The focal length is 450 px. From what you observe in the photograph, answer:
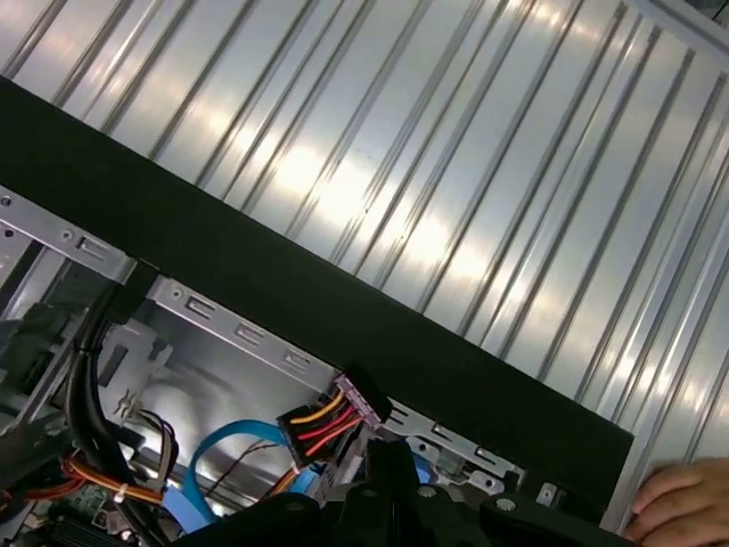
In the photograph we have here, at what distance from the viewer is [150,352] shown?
0.920 feet

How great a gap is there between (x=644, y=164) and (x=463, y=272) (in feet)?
0.669

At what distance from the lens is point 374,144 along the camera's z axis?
37.5 centimetres

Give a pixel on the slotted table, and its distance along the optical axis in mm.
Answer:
[456, 137], 385 mm

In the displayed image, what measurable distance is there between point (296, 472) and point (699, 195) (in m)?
0.431

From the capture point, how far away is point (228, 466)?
0.341 metres

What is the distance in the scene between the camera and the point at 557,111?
1.314 feet

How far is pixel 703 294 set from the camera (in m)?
0.411

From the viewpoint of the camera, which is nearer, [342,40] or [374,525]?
[374,525]

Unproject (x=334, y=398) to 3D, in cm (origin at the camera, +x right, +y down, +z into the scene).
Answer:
(-1.3, 5.0, 18.7)

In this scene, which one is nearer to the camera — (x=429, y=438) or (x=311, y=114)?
(x=429, y=438)

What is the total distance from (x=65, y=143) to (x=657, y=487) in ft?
1.547

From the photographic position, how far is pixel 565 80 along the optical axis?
403mm

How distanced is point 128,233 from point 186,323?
178mm

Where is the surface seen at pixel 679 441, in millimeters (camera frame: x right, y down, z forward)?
(281, 146, 398)

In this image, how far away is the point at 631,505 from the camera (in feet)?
1.247

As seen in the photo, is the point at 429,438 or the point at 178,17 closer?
the point at 429,438

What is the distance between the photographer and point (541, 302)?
0.388m
